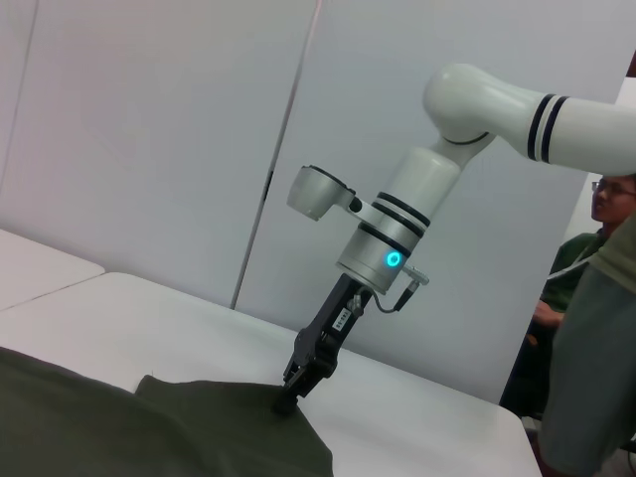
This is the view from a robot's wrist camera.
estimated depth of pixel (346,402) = 662 mm
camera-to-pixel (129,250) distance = 872 mm
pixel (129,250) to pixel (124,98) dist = 212 mm
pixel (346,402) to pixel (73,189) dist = 501 mm
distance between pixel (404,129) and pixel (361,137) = 56 mm
